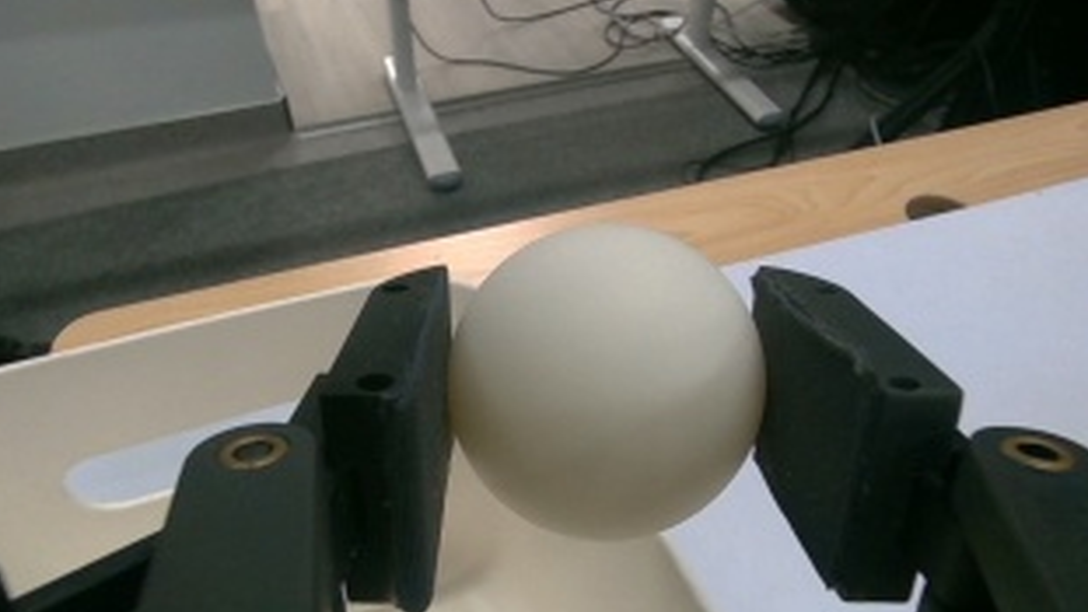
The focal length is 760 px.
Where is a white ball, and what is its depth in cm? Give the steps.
Pixel: (606, 354)
Edges: (606, 225), (606, 536)
Apparent size = 536 - 225 = 311 px
Real size ~ 4.4 cm
Depth = focal length * real size / apparent size = 760 * 4.4 / 311 = 10.8 cm
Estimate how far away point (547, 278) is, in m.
0.104
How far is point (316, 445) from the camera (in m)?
0.079
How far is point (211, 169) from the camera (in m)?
1.602
